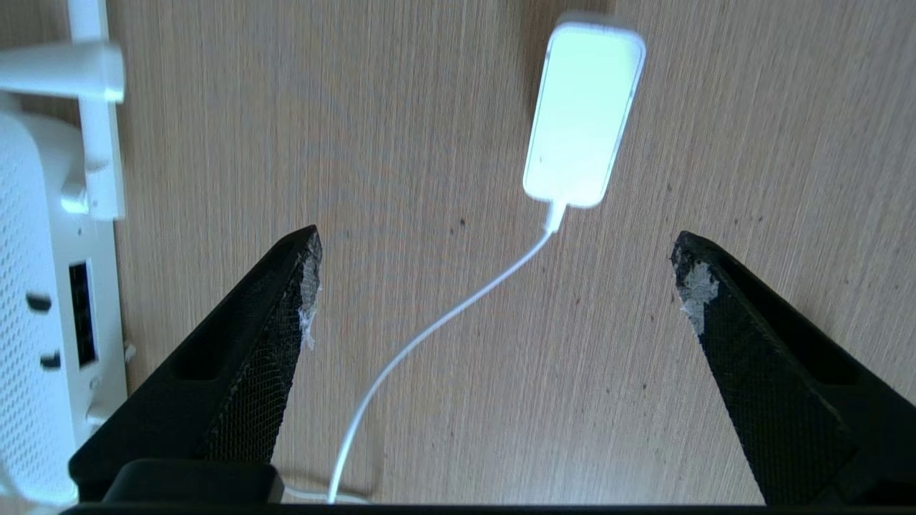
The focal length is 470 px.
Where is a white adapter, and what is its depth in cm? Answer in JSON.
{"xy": [596, 51], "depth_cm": 13.4}
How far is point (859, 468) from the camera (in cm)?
7.1
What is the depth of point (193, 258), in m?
0.24
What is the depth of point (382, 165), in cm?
21.1
